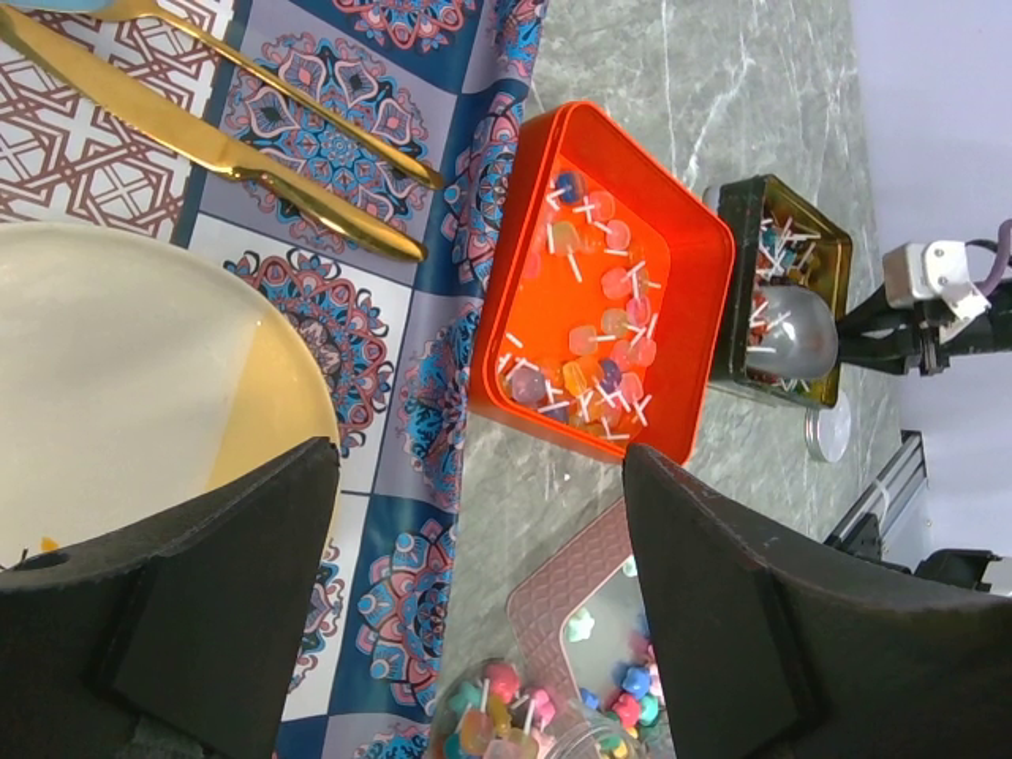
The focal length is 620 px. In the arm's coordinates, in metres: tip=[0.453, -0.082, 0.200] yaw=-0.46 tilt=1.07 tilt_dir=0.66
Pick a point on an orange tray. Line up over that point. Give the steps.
Orange tray: at (577, 138)
Where the gripper would land: (257, 428)
Error right in the picture ≈ 0.182 m
Error up in the picture ≈ 0.177 m
Picture right, in the arm's axes = (cos(yaw), sin(yaw)) = (cos(-0.46), sin(-0.46)) = (0.896, -0.444)
Picture up, in the arm's axes = (-sin(yaw), cos(yaw)) = (0.444, 0.896)
Move = error right × picture right + error up × picture up = 0.182 × (0.896, -0.444) + 0.177 × (0.444, 0.896) = (0.242, 0.078) m
Target = tip + move = (0.453, -0.082) + (0.242, 0.078) = (0.695, -0.004) m
Length of the move = √(0.242² + 0.078²) = 0.254 m
Already lined up (within 0.02 m)? 0.254 ≥ 0.02, so no
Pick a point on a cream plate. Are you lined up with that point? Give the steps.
Cream plate: at (155, 378)
Where the gripper would land: (257, 428)
Error right in the picture ≈ -0.043 m
Error up in the picture ≈ 0.021 m
Picture right, in the arm's axes = (cos(yaw), sin(yaw)) = (cos(-0.46), sin(-0.46)) = (0.896, -0.444)
Picture up, in the arm's axes = (-sin(yaw), cos(yaw)) = (0.444, 0.896)
Move = error right × picture right + error up × picture up = -0.043 × (0.896, -0.444) + 0.021 × (0.444, 0.896) = (-0.029, 0.038) m
Target = tip + move = (0.453, -0.082) + (-0.029, 0.038) = (0.424, -0.044) m
Length of the move = √((-0.029)² + 0.038²) = 0.048 m
Lined up (within 0.02 m)? 0.048 ≥ 0.02, so no
